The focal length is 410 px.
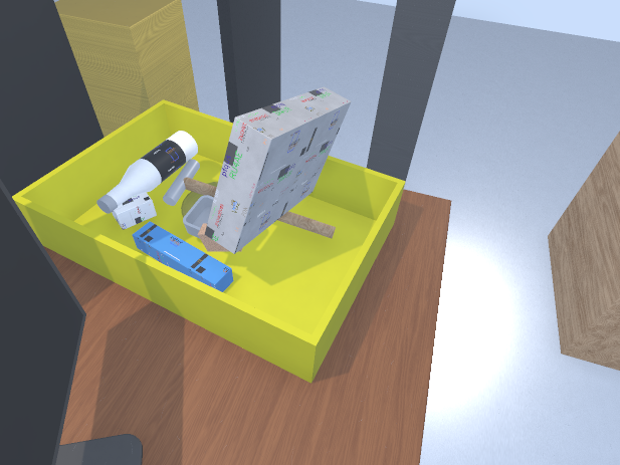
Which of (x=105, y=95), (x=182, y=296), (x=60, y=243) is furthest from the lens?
(x=105, y=95)

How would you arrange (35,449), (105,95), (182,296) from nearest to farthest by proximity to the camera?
1. (35,449)
2. (182,296)
3. (105,95)

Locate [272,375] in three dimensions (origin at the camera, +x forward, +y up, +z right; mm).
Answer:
(652, -225, -58)

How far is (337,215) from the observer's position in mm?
902

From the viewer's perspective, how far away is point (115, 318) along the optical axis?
70.7 centimetres

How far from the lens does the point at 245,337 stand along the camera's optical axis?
2.127 ft

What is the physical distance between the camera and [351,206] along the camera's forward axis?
90.3 centimetres

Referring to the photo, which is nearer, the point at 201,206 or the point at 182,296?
the point at 182,296

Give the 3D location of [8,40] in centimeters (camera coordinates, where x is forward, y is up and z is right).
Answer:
(85.7, 39.9, -62.6)

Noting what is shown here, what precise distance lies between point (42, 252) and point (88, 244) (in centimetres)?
18.8

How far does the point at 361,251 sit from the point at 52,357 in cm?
45.2

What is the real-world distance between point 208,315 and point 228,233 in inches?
5.53

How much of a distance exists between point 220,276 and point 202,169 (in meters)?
0.365

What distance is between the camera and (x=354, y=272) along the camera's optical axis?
64.8 centimetres

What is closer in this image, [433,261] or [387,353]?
[387,353]

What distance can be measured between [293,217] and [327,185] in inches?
4.95

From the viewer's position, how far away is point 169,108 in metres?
0.969

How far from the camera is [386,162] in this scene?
2329 millimetres

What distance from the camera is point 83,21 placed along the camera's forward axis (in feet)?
5.184

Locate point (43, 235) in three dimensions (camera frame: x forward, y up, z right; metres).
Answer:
(0.770, -0.006, -0.496)

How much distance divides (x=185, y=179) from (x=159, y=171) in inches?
2.15

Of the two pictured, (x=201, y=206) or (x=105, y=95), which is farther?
(x=105, y=95)

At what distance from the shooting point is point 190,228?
2.535ft
